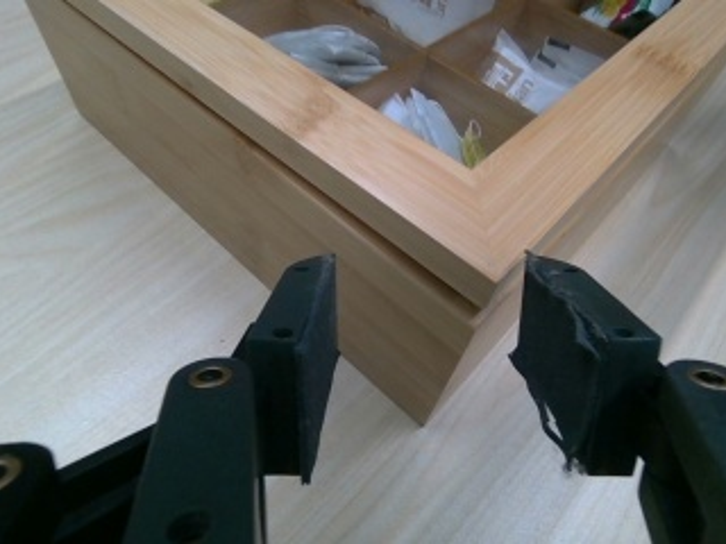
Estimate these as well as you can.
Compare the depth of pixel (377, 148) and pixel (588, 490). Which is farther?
pixel (588, 490)
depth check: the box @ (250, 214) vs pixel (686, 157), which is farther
pixel (686, 157)
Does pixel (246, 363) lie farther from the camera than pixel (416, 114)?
No
